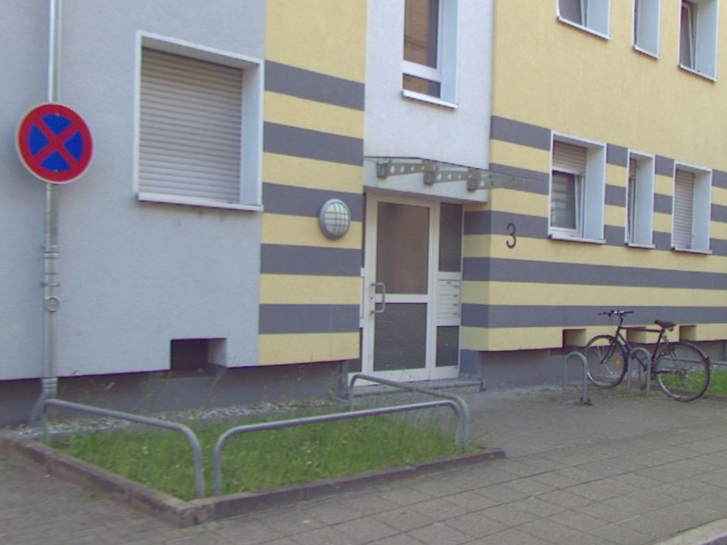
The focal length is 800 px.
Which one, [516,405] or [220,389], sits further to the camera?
[516,405]

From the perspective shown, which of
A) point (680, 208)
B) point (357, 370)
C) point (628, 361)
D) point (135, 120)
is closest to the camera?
point (135, 120)

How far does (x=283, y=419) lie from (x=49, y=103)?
2981mm

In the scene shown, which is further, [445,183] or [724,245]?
[724,245]

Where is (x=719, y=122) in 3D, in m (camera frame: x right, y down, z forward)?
(5.89, -2.38, 13.46)

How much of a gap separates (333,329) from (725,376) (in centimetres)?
596

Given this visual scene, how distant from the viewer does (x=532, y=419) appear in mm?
7820

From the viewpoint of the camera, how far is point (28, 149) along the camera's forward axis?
5894 mm

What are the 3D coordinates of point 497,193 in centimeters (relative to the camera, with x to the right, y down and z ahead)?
(162, -91, 976)

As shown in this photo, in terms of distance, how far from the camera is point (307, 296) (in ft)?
25.8

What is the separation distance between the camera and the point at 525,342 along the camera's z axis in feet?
33.4

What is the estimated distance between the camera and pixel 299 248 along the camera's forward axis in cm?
781

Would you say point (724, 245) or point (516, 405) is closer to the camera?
point (516, 405)

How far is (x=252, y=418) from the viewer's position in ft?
21.6

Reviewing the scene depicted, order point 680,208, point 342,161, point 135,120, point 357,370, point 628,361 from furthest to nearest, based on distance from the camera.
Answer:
1. point 680,208
2. point 628,361
3. point 357,370
4. point 342,161
5. point 135,120

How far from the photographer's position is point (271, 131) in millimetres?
7550

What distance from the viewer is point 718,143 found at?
526 inches

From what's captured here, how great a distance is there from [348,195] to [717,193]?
26.8 ft

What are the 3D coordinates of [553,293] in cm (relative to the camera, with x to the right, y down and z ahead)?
(250, 27, 1056)

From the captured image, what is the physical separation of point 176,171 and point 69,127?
1270 millimetres

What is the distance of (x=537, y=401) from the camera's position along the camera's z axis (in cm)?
892

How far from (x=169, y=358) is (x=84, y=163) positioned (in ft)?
6.31

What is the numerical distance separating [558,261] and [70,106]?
6.69 meters
